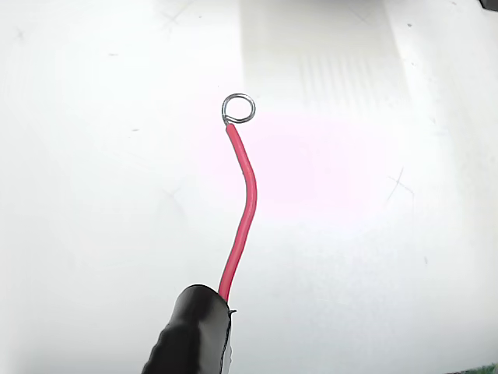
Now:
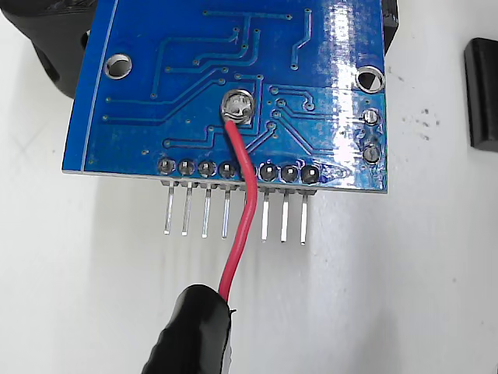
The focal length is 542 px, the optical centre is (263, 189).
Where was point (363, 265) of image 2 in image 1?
[433, 65]
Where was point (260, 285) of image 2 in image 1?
[371, 76]
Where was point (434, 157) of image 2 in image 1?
[459, 12]
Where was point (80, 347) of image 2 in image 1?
[242, 128]
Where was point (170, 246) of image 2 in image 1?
[305, 58]
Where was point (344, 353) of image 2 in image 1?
[437, 116]
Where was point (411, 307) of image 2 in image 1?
[470, 89]
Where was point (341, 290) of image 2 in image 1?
[423, 78]
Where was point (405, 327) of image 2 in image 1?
[471, 101]
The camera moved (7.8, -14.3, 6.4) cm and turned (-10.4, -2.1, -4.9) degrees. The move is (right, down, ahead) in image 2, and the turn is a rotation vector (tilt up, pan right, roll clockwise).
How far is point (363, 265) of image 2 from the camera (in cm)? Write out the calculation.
Match in image 1: (433, 65)
Lens distortion: too large to triangulate
Estimated depth: about 20.4 cm
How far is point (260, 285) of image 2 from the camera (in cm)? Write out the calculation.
Match in image 1: (371, 76)
Lens distortion: small
Without the rotation = (371, 76) rotated by (10.4, 2.1, 4.9) degrees = (413, -22)
Disparity in y = -22 - 285 = -307 px
Pixels from centre = -22 - 189 = -211 px
Depth = (focal length * move down - pixels from centre * move ahead) / disparity = (542 * (-14.3) - (-211) * 6.4) / (-307) = (-7750.6 - (-1350.4)) / (-307) = -6400.2 / (-307) = 20.8 cm
